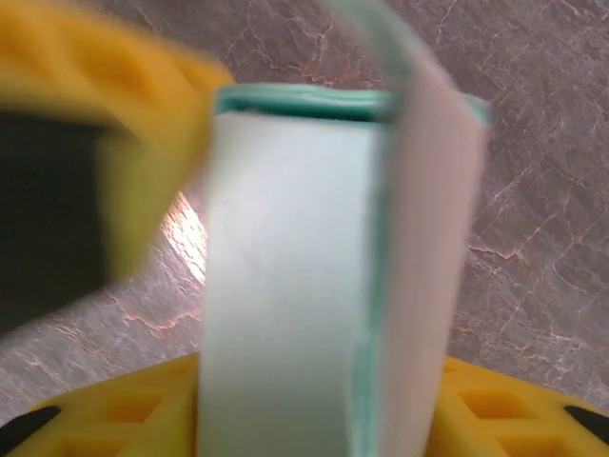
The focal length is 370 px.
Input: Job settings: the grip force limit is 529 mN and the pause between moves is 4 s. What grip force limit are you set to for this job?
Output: 529 mN
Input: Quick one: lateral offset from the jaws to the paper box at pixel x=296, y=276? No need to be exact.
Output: Left 2 millimeters.
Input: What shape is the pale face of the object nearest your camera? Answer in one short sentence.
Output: It is roughly a tall rectangle.
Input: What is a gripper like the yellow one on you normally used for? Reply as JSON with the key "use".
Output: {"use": "grasping and holding objects"}
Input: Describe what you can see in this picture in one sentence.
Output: A pale box-like object with green edges and a raised flap is seen close up between yellow gripper parts, above a dark grey surface with a veined, marble-like pattern.
